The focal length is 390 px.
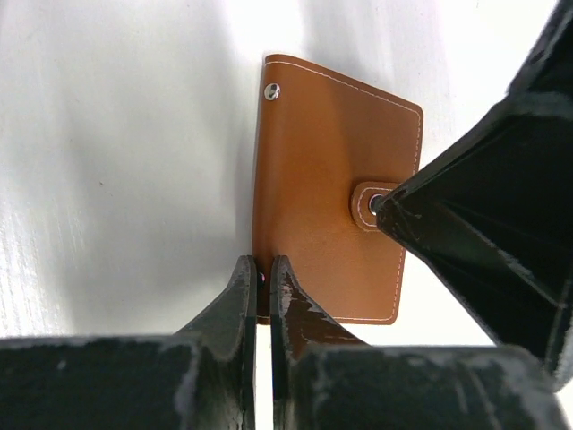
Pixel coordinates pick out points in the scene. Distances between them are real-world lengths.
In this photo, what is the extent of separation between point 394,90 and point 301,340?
0.162 m

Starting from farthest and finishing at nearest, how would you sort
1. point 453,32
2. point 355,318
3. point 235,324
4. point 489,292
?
point 453,32
point 355,318
point 489,292
point 235,324

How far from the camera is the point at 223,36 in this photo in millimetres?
151

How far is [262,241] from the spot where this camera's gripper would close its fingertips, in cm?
0.9

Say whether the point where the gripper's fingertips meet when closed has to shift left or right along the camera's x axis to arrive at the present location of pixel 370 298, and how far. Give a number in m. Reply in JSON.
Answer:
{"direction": "right", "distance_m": 0.046}

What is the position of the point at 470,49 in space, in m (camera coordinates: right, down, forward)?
(0.108, -0.097, 0.231)

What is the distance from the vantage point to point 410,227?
0.135m

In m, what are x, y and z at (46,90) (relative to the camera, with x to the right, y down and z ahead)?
(-0.077, -0.039, 0.119)

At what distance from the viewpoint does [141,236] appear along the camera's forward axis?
0.441 feet

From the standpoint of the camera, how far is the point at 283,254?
15.4 centimetres

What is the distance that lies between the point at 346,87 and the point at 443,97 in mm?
86

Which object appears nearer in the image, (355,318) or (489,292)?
(489,292)

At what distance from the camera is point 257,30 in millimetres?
159

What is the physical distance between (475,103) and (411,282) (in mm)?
116

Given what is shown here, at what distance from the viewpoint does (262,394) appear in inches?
4.02

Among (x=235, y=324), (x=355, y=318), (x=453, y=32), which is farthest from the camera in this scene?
(x=453, y=32)

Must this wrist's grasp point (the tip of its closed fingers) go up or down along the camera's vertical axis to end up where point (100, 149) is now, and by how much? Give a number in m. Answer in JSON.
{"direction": "up", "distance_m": 0.041}

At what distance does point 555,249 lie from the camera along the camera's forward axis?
8.8 centimetres

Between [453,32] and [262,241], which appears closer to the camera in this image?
[262,241]

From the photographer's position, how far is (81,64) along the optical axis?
12.4cm

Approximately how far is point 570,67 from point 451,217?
0.053 metres

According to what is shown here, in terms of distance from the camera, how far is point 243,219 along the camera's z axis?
0.155 m

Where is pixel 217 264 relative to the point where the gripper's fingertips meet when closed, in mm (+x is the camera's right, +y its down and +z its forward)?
(-19, 0, 0)

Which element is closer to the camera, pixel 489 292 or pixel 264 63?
pixel 489 292

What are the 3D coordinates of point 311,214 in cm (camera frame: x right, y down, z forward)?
(1.0, 0.0, 15.8)

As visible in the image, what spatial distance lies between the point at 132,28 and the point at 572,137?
0.437 feet

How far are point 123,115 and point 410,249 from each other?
0.111m
